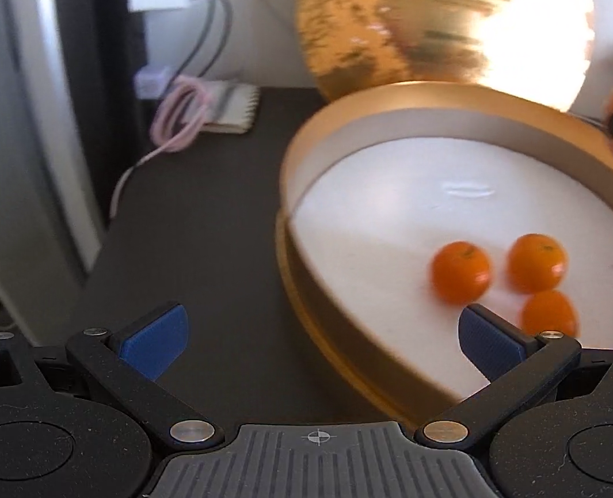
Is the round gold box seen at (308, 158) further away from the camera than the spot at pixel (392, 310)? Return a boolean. true
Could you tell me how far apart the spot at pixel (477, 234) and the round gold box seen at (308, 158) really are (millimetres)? 154 mm
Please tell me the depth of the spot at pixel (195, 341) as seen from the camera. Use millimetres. 279 mm
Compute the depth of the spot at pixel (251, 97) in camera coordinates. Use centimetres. 49.2 cm
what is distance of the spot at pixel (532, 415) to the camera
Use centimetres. 6.3 cm
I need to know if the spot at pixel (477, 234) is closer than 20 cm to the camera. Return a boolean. false
